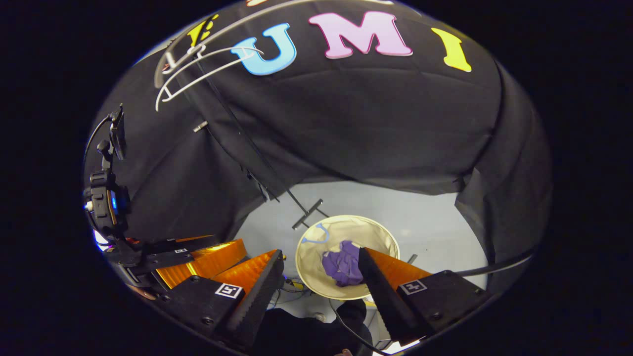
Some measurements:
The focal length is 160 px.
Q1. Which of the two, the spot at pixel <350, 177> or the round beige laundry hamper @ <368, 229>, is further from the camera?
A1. The spot at pixel <350, 177>.

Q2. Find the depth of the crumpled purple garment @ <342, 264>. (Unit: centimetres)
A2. 66.0 centimetres.

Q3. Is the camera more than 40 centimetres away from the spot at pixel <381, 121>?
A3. Yes.

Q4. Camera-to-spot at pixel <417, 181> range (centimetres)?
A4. 96.6 centimetres.

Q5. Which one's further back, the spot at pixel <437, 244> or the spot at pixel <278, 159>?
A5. The spot at pixel <278, 159>.

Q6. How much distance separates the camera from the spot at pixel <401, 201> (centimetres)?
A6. 96.6 centimetres.

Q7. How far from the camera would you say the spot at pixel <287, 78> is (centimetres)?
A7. 57.1 centimetres.

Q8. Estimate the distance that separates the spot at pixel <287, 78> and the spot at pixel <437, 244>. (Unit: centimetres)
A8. 123.9 centimetres.

